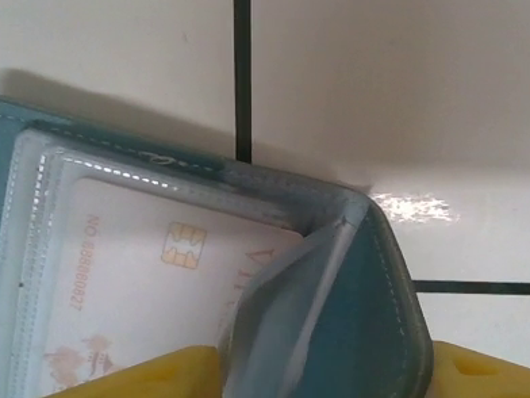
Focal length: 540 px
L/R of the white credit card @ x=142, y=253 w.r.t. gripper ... left
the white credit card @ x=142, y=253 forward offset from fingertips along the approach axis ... 37 mm
